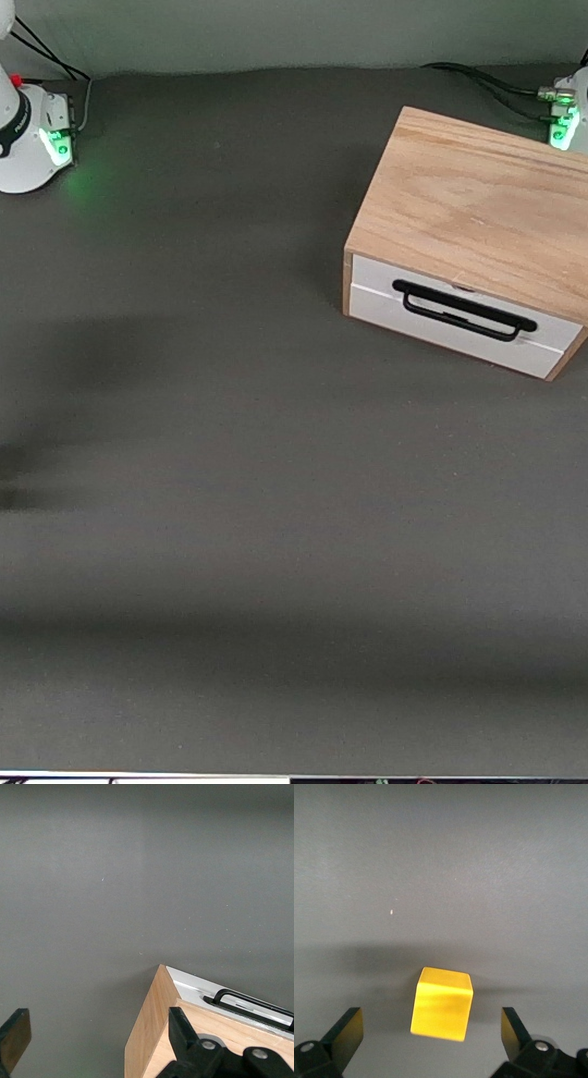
Question: Is the handle at (265, 1004) left or right of the gripper, and by how much? (in cm) A rough figure will do.
Answer: 29 to the right

Question: What forward distance along the tool axis separates the fingertips from the handle at (265, 1004)? (in cm) A rough figure will do.
Answer: 27

